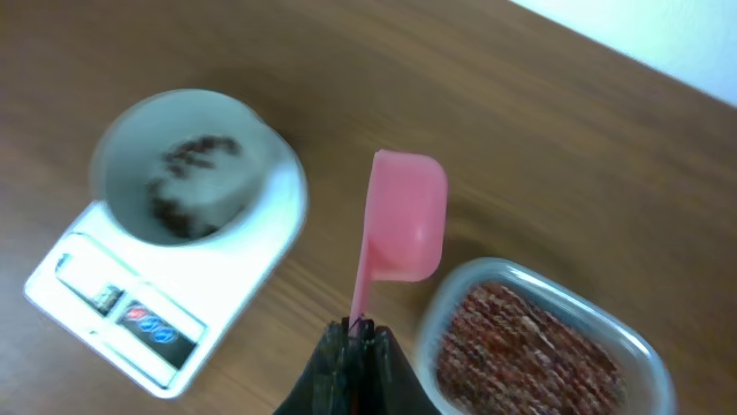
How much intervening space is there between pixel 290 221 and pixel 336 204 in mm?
50

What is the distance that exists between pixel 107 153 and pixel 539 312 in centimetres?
33.6

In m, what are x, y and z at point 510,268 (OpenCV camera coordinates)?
(0.102, 0.043, 0.261)

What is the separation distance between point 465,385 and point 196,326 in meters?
0.207

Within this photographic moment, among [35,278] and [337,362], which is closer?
[337,362]

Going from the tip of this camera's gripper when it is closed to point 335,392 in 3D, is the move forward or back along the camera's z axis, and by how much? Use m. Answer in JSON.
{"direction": "back", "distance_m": 0.034}

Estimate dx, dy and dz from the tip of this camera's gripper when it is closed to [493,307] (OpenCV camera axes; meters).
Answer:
(0.096, 0.040, 0.183)

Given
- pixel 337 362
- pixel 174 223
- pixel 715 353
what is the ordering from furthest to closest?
pixel 715 353
pixel 174 223
pixel 337 362

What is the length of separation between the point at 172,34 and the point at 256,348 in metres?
0.339

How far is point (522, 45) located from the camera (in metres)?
0.417

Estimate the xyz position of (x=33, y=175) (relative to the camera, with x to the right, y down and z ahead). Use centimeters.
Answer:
(-30.8, -2.9, 34.4)

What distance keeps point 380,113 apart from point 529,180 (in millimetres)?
161

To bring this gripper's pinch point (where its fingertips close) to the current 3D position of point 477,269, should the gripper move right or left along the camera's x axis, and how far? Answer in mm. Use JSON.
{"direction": "right", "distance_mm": 78}

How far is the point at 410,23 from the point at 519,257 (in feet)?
0.917

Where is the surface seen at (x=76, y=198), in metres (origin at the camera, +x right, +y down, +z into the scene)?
(-0.264, -0.007, 0.339)

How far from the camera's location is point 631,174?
14.68 inches

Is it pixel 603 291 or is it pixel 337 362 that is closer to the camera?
pixel 337 362

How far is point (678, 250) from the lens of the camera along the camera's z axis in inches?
13.78

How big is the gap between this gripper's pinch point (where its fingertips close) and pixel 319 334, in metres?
0.232

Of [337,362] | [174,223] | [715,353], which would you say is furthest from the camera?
[715,353]

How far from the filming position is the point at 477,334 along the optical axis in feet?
0.897

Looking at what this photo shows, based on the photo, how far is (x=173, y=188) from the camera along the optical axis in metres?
0.300

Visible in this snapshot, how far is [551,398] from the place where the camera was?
0.263 m

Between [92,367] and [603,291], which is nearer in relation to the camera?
[92,367]

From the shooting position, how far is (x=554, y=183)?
14.39 inches

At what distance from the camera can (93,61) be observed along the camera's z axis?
1.265 feet

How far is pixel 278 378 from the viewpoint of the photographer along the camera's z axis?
30.0cm
